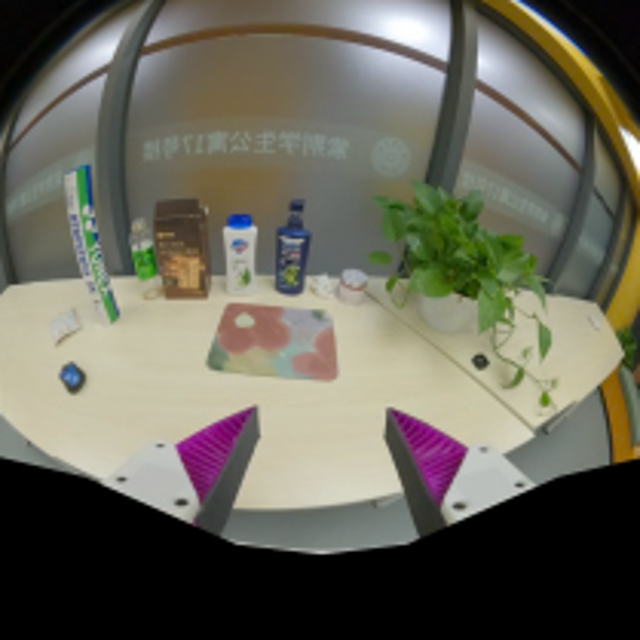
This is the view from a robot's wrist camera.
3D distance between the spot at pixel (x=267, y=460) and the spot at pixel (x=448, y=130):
0.889 metres
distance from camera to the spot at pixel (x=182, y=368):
0.463 metres
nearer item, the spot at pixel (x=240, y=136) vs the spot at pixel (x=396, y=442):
the spot at pixel (x=396, y=442)
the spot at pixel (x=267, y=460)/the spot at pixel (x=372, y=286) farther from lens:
the spot at pixel (x=372, y=286)
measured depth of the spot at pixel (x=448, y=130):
0.545 metres
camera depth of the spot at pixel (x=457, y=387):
0.519 metres
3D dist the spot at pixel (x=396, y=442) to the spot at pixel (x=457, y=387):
0.478 metres
